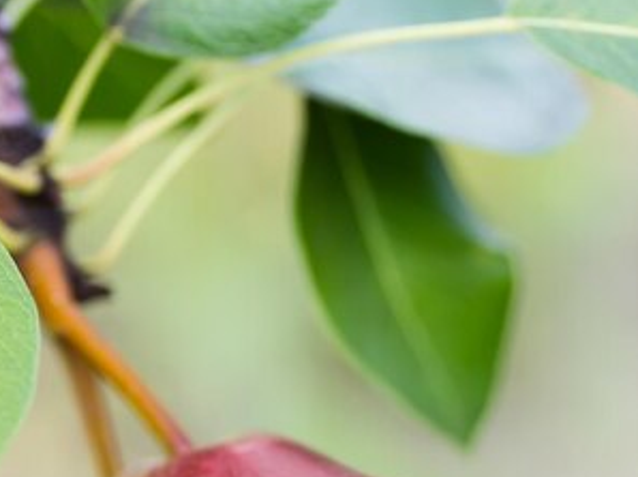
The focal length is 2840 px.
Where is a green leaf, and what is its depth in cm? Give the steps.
Location: (401, 264)
Opposite edges: (324, 105), (474, 426)
Size in pixels = sqrt((474 - 324)**2 + (426 - 105)**2) = 354 px
True size ~ 5.5 cm
Distance from the camera = focal length * true size / size in pixels = 2840 * 5.5 / 354 = 44.1 cm
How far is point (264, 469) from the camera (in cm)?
34.1
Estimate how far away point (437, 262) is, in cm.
44.3
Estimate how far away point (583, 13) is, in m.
0.348
